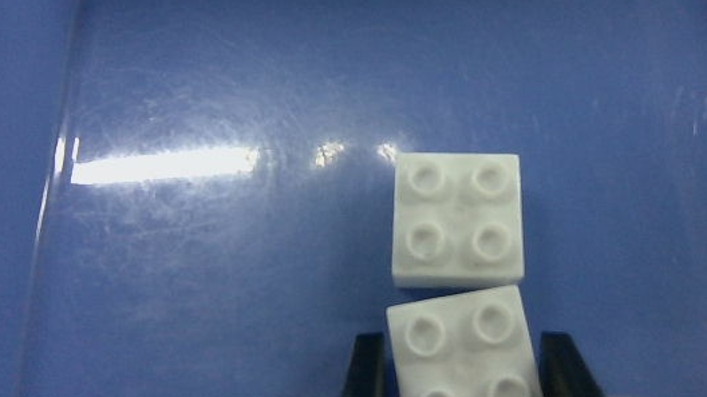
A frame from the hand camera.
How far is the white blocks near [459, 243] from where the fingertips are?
Approximately 37 mm.

